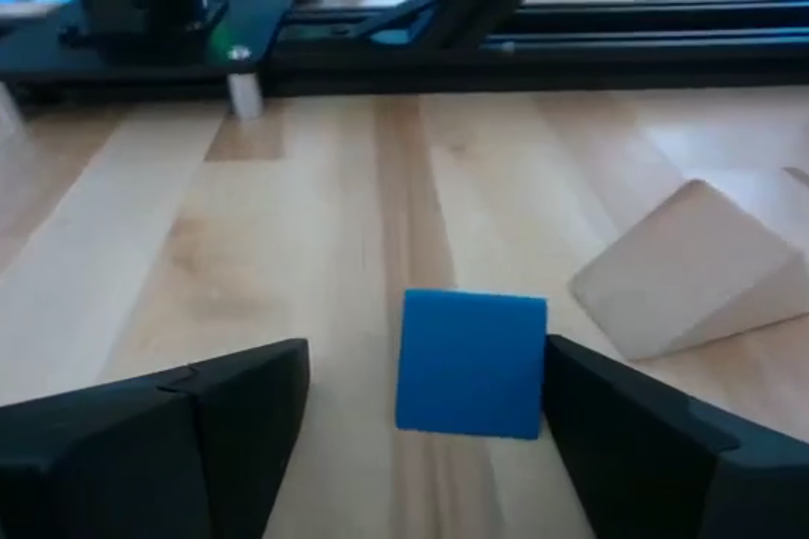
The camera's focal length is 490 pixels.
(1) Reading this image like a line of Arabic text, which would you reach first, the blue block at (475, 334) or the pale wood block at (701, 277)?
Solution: the pale wood block
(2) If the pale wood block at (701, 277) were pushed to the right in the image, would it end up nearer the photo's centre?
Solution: no
